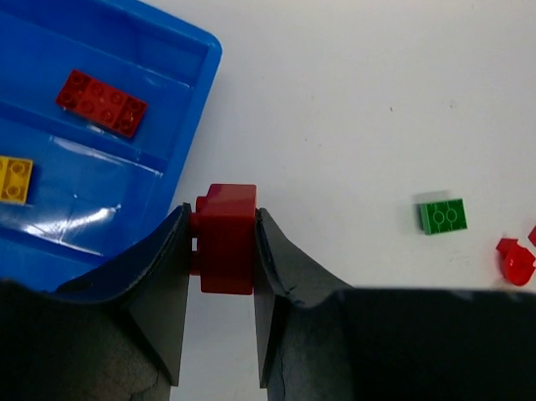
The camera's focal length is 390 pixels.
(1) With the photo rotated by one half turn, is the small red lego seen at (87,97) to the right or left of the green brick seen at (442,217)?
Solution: right
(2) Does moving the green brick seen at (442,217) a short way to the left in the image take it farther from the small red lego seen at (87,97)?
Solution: no
